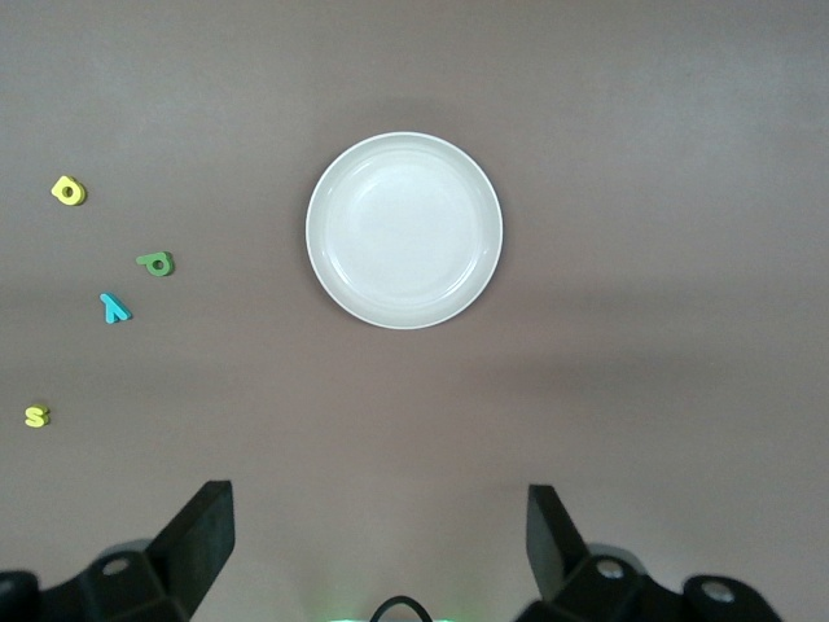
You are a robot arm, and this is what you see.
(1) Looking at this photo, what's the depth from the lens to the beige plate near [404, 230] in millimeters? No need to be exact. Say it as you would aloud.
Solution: Five hundred twenty-four millimetres
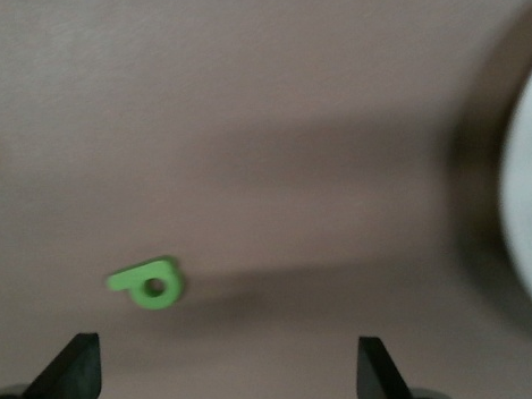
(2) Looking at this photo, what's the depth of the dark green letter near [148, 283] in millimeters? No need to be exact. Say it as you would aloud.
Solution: Two hundred eighteen millimetres
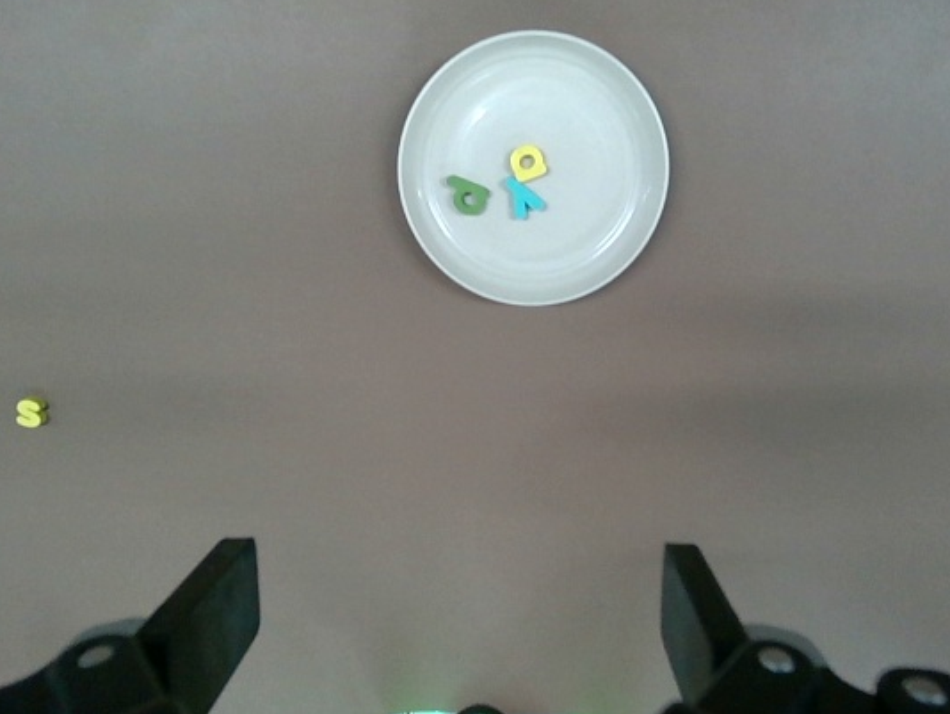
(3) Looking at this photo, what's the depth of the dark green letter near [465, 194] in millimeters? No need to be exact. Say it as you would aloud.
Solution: Five hundred twenty-five millimetres
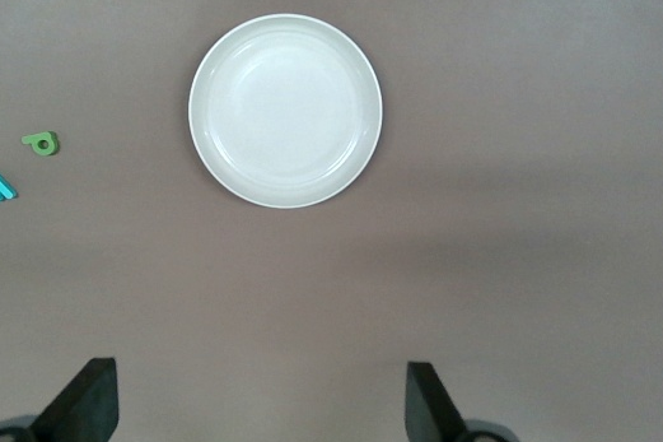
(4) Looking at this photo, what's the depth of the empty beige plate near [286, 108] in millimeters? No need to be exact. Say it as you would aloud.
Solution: Five hundred twenty-three millimetres
